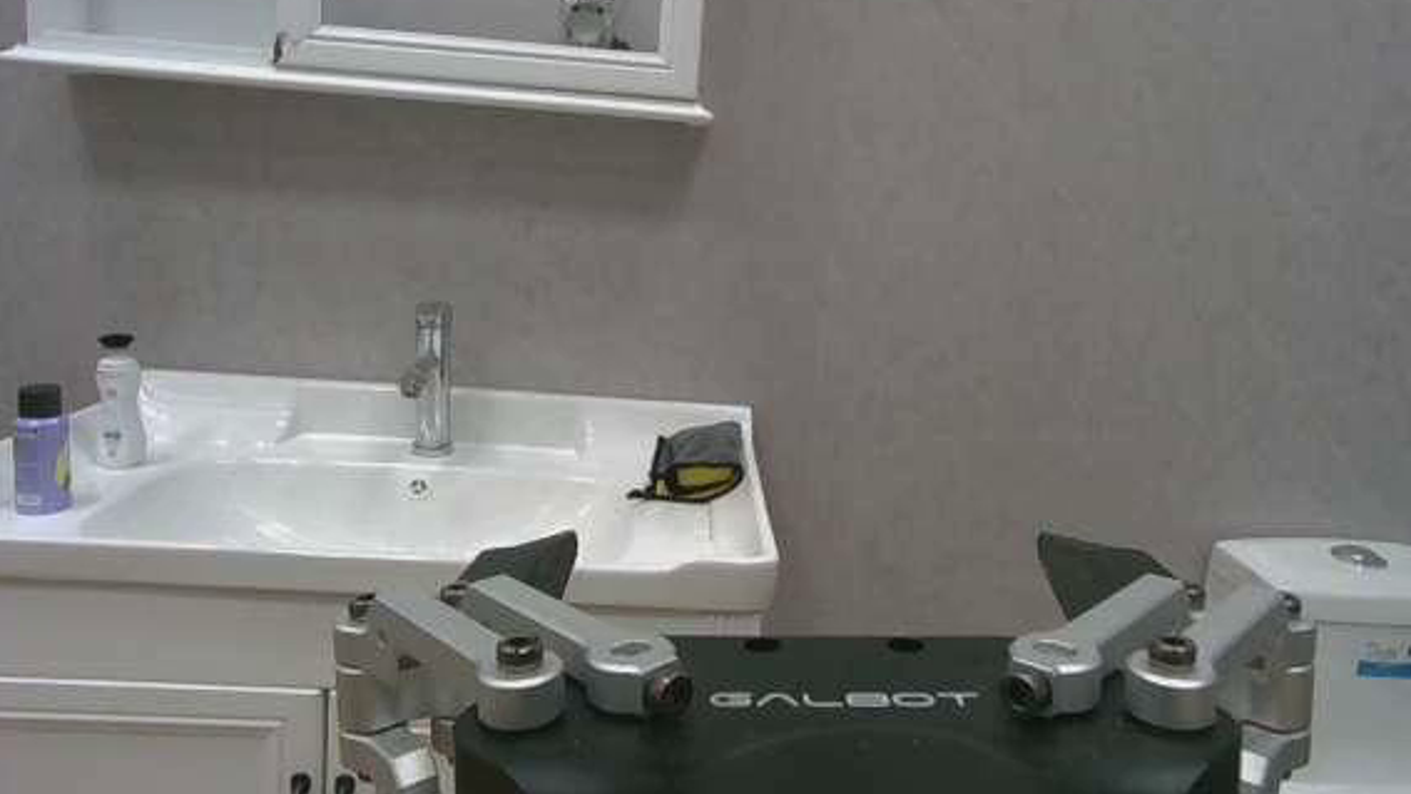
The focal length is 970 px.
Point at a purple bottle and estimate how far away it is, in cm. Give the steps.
Location: (41, 449)
Edge pixels: (38, 384), (43, 513)
Size in the image = √((43 − 38)² + (513 − 384)²) = 129 px
True size ≈ 12.7 cm
Depth = focal length × true size / size in the image = 970 × 12.7 / 129 = 95.5 cm
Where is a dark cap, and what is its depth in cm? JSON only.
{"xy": [118, 342], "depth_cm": 104.1}
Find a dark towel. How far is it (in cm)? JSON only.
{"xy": [703, 464], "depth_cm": 111.3}
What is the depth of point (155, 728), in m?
0.839
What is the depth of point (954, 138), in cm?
126.0
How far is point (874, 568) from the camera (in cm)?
135.3
